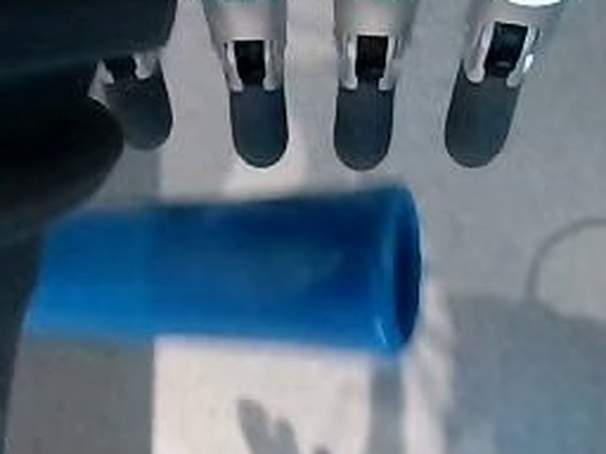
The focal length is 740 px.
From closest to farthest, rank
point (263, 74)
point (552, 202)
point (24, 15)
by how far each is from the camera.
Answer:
point (24, 15)
point (263, 74)
point (552, 202)

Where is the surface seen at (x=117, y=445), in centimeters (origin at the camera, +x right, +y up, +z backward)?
(-11.9, -14.1, -46.2)

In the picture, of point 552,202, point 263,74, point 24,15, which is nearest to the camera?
point 24,15

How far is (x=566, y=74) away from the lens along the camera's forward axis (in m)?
0.461

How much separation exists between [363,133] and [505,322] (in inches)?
10.89

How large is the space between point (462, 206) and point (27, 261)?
1.333 ft

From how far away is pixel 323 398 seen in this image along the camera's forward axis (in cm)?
44.9

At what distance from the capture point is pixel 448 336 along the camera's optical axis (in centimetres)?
44.7

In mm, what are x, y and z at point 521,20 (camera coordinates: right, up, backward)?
(42, 39, -150)

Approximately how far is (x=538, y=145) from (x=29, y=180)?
16.83 inches

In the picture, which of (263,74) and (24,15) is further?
(263,74)

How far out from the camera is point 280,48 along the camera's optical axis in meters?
0.179

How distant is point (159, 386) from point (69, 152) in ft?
1.355

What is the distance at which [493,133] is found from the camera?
0.192 meters

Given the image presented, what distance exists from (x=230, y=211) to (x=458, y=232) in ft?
1.089

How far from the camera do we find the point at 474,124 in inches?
7.38

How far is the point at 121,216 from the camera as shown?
153 mm

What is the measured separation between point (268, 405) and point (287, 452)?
3.2 cm

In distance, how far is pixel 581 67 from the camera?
0.459 m

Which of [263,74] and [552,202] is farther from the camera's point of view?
[552,202]

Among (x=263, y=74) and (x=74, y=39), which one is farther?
(x=263, y=74)

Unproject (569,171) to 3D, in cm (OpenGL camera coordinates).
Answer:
(15.5, 3.1, -44.9)

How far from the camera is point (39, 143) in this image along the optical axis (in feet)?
0.209
